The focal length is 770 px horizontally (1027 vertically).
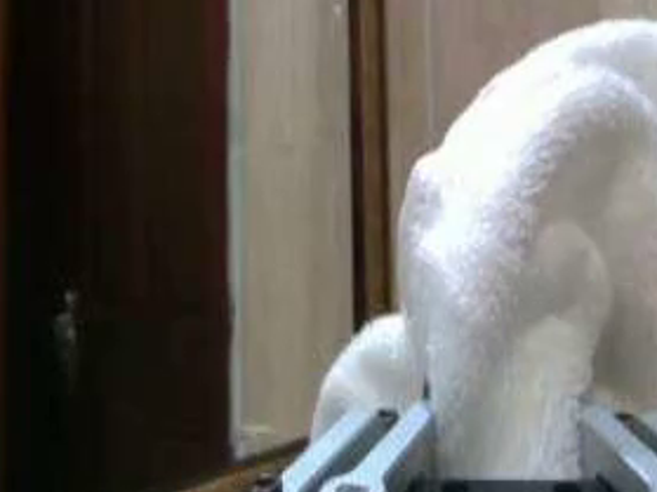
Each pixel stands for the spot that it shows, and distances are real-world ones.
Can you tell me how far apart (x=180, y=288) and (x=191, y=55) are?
284 mm

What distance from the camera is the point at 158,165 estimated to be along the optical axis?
1350 mm

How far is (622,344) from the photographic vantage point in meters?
0.170

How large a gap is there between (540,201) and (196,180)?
1.132m

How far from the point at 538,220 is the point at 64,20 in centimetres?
152.5

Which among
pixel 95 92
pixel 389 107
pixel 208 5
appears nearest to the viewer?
pixel 389 107

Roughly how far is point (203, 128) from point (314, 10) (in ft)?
0.788

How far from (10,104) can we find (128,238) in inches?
12.40

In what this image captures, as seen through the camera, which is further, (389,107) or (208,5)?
(208,5)

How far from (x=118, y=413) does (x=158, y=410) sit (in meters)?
0.121

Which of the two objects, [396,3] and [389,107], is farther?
[396,3]

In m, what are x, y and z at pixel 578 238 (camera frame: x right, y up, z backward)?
(0.055, 0.001, -0.164)

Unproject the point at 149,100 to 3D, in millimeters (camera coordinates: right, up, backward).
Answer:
(-302, 193, -1375)

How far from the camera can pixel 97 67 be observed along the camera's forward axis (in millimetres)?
1502

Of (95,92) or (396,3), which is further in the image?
(95,92)

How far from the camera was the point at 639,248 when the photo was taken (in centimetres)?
16.8

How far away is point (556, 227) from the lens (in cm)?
16.4

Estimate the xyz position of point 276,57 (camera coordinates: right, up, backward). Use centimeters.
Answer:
(-6.7, 19.2, -104.4)

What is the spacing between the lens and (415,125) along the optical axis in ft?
2.826

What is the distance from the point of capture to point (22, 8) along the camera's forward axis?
151.4 cm

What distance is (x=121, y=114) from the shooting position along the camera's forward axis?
56.74 inches

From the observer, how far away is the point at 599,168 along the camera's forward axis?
16.6 centimetres

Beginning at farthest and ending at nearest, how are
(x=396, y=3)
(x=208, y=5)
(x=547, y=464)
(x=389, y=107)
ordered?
(x=208, y=5) → (x=396, y=3) → (x=389, y=107) → (x=547, y=464)
